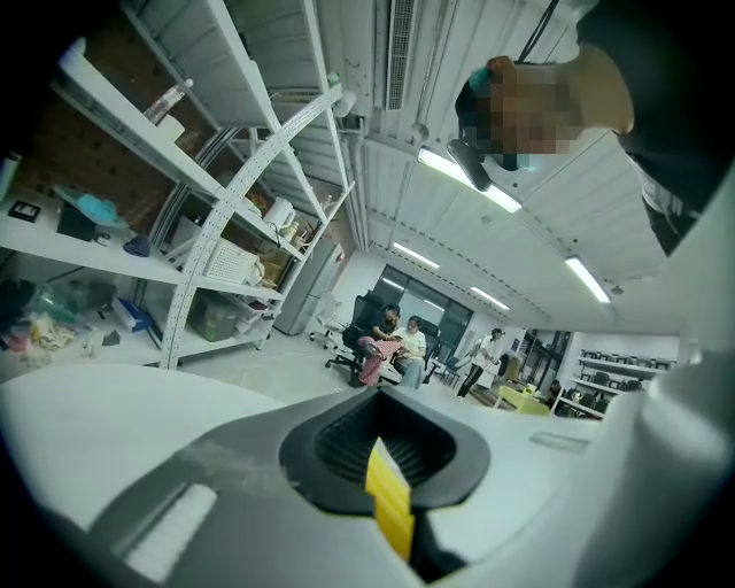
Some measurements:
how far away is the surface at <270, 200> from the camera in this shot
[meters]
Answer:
1.433 m
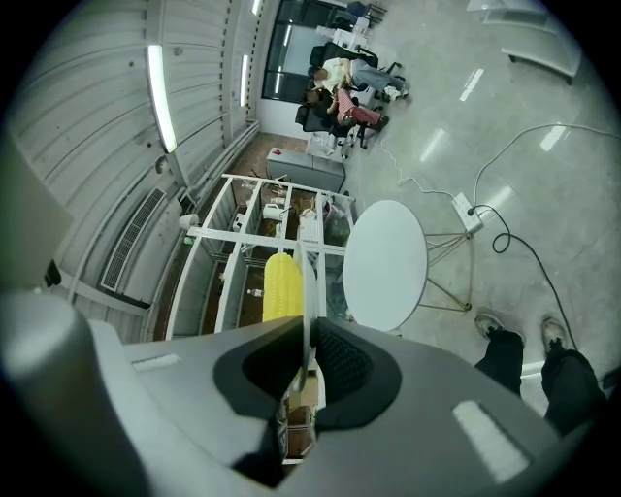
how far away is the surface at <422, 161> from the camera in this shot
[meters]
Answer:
0.929 m
